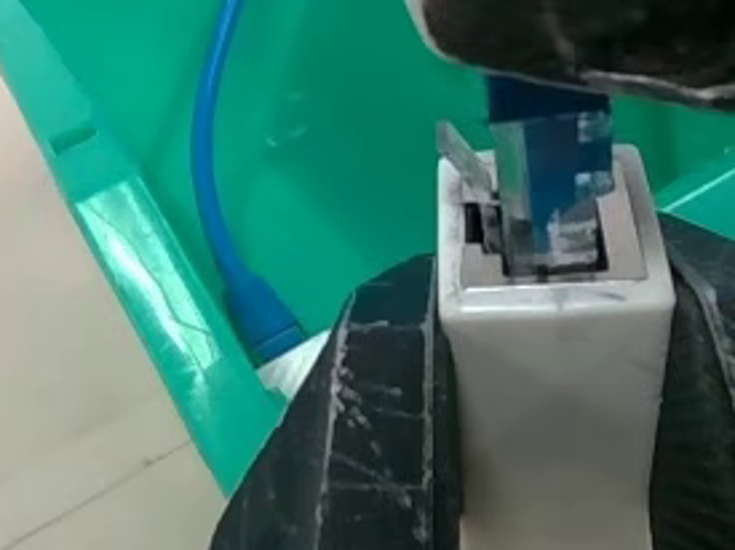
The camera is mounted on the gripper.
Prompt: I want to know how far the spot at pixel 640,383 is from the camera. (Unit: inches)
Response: Roughly 3.1 inches.

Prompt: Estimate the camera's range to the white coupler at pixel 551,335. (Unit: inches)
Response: Roughly 3.0 inches.

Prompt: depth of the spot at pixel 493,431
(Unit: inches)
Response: Roughly 3.2 inches.

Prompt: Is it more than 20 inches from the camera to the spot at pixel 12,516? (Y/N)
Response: N.

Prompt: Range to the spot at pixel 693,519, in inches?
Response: Roughly 2.7 inches.

